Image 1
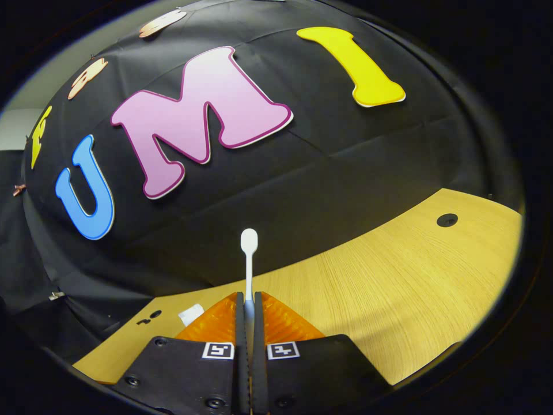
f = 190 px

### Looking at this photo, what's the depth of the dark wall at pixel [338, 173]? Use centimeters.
34.0 centimeters

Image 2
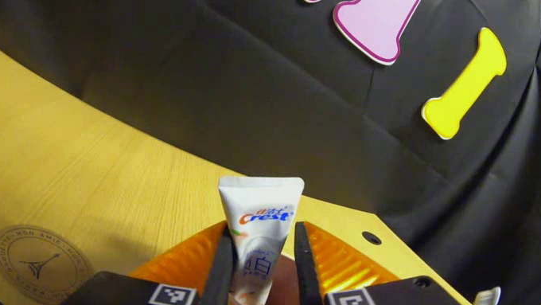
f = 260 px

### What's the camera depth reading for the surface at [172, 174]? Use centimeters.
35.9 centimeters

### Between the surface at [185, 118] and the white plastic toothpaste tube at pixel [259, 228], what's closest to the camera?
the white plastic toothpaste tube at pixel [259, 228]

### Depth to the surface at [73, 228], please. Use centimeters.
17.4 centimeters

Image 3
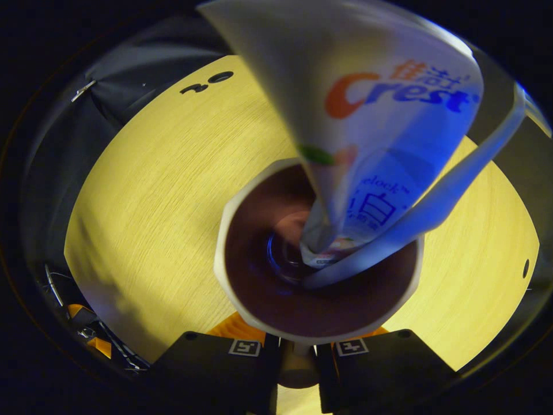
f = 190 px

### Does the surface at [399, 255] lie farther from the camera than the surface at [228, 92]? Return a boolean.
false

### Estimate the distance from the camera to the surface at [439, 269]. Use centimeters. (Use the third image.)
13.6 centimeters

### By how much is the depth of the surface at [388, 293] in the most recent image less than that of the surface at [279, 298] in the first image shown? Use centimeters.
26.6 centimeters

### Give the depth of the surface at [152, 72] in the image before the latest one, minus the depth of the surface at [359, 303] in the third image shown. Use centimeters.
27.0 centimeters

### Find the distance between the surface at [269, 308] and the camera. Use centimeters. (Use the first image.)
11.0 centimeters

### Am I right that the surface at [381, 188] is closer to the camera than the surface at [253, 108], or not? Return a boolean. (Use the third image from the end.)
false

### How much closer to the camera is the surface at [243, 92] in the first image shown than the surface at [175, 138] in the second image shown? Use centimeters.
13.4 centimeters

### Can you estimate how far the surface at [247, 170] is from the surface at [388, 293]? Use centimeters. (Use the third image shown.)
18.9 centimeters

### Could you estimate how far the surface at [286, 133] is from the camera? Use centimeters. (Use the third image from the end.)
31.1 centimeters

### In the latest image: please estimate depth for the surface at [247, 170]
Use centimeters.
20.6 centimeters

